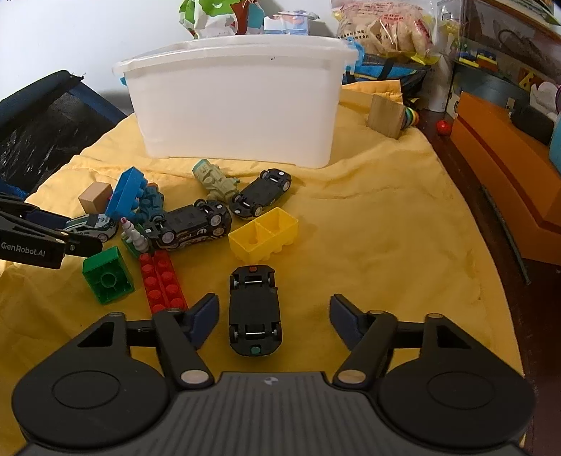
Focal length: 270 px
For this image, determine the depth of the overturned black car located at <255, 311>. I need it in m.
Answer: 0.154 m
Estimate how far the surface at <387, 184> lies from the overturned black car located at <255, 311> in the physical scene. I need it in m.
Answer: 0.194 m
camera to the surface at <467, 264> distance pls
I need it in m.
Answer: 0.193 m
